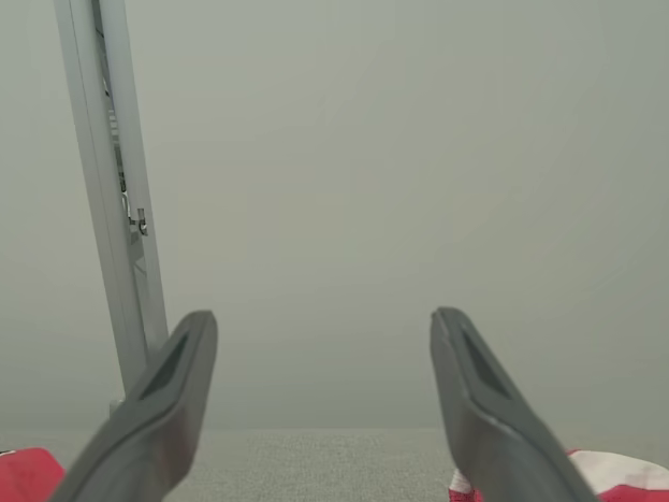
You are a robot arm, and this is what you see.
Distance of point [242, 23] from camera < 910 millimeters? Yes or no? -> Yes
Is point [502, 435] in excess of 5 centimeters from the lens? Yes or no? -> Yes
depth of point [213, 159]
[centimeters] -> About 62.3 centimeters
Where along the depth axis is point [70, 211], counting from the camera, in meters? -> About 0.631 meters
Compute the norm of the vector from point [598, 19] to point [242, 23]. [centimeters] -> About 37.9 centimeters
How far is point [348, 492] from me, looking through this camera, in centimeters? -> About 33.9 centimeters
